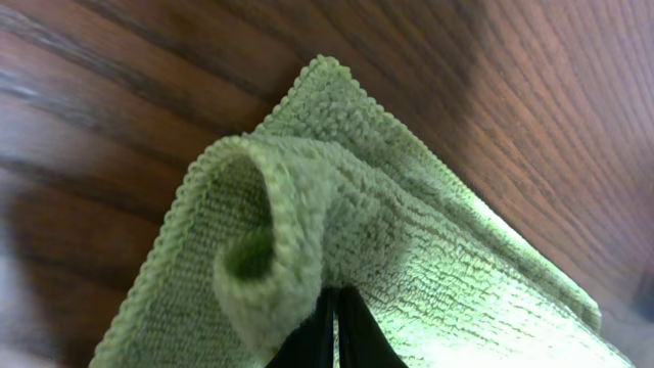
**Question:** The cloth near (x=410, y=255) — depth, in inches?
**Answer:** Estimated at 3.9 in.

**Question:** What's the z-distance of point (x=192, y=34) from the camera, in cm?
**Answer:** It's roughly 6.0 cm from the lens.

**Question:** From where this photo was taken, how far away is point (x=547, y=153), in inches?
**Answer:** Looks like 5.3 in.

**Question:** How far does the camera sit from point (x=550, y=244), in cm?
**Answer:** Roughly 16.9 cm from the viewpoint.

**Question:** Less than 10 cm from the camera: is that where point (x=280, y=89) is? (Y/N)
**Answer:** Y

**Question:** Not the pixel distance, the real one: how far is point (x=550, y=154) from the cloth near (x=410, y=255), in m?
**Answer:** Looks like 0.084 m.

